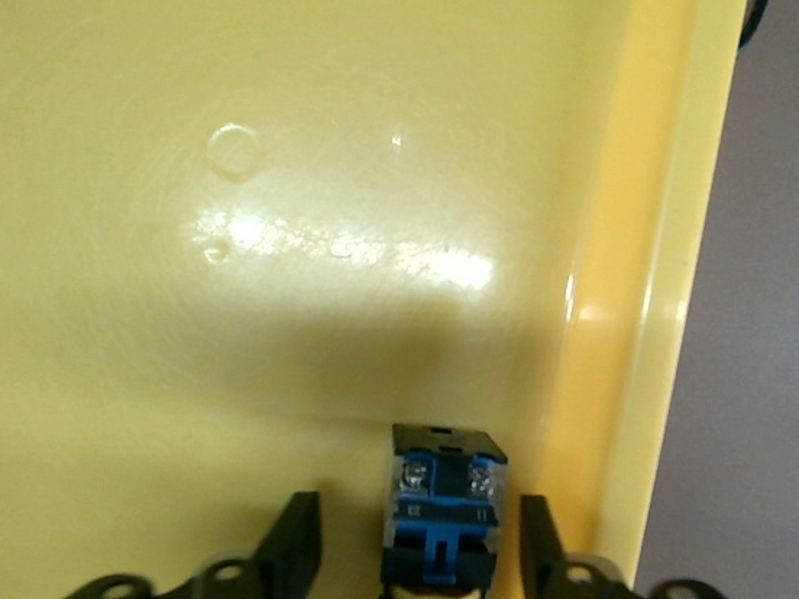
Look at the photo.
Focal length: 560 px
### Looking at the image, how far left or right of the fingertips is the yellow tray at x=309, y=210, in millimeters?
Left: 34 mm.

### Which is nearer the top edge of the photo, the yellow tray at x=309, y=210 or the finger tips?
The yellow tray at x=309, y=210.

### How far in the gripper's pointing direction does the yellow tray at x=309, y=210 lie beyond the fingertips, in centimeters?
1.4 cm.

